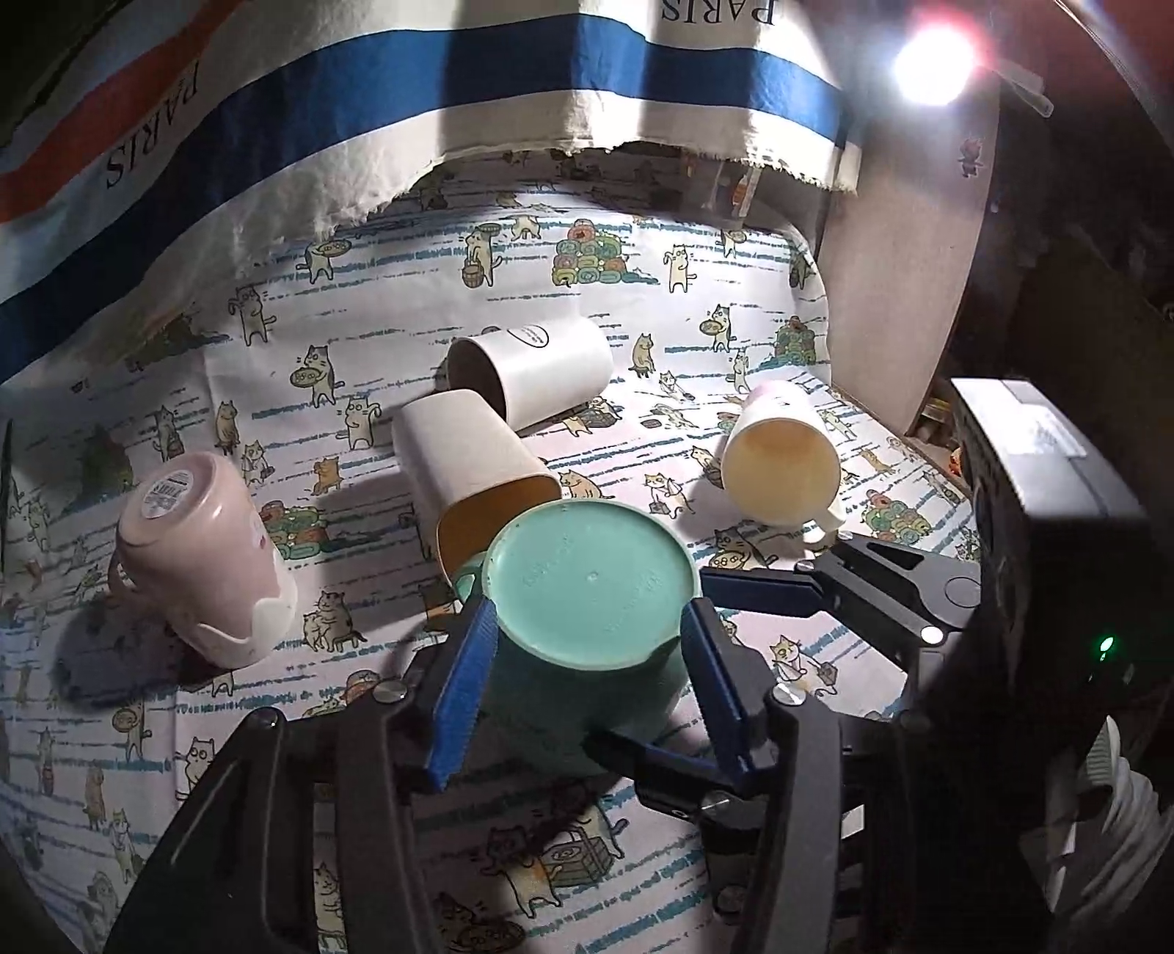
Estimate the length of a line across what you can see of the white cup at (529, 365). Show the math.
Physical span ≈ 7.1 cm
Edges: (521, 326), (541, 421)
Span in the image = √((541 − 521)² + (421 − 326)²) = 97 px
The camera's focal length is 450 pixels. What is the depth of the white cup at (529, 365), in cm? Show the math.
Distance = focal length × physical span ÷ span in the image = 450 × 7.1 ÷ 97 = 32.9 cm
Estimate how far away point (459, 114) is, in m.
0.224
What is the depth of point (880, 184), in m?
0.327
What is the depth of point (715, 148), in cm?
31.0
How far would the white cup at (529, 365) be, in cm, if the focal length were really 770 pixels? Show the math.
Distance = focal length × physical span ÷ span in the image = 770 × 7.1 ÷ 97 = 56.4 cm
